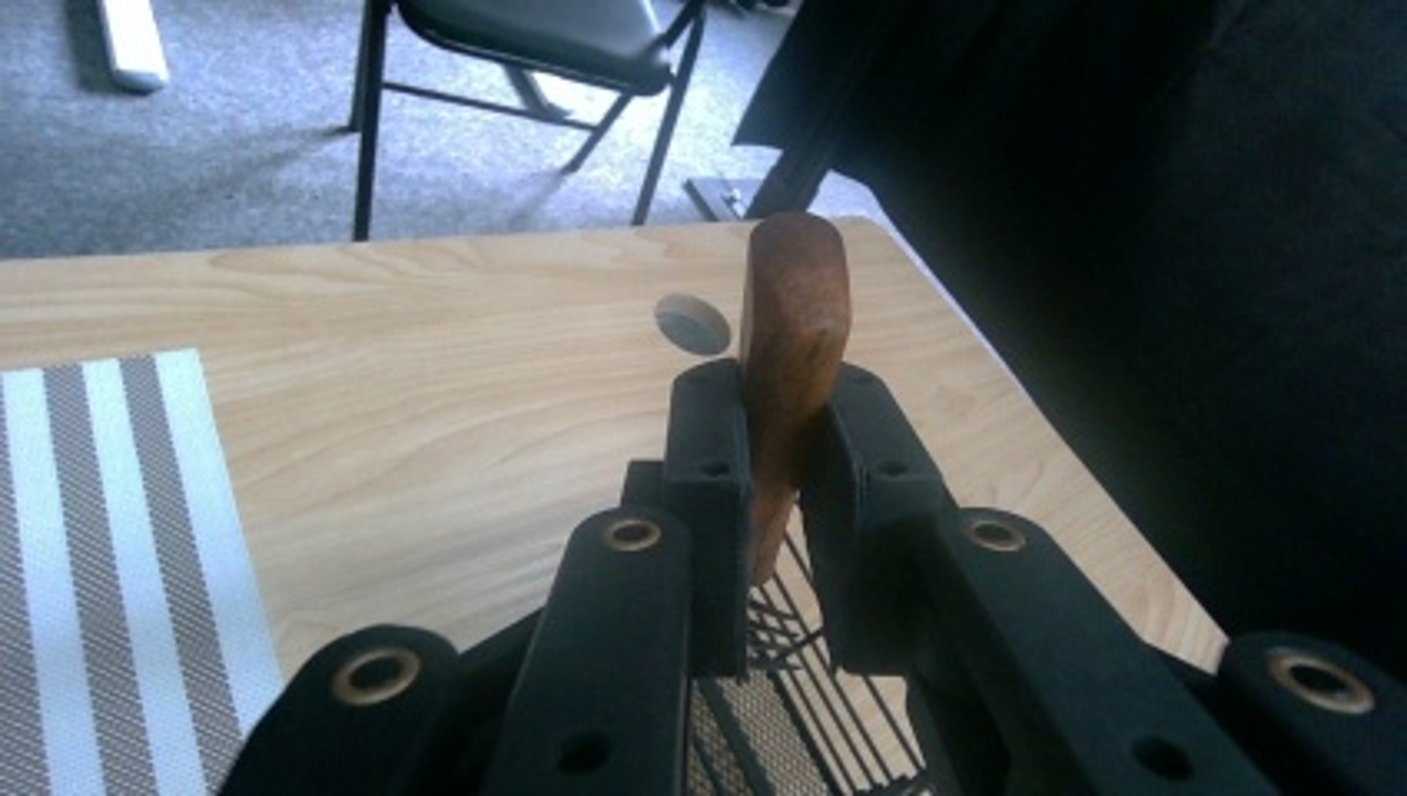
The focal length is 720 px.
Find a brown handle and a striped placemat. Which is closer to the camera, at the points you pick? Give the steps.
Brown handle: at (798, 280), depth ≈ 8.5 cm
Striped placemat: at (137, 668), depth ≈ 22.7 cm
Comparison: 8.5 < 22.7
Answer: brown handle
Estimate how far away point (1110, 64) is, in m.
1.191
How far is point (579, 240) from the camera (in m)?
0.439
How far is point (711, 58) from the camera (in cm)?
206.4
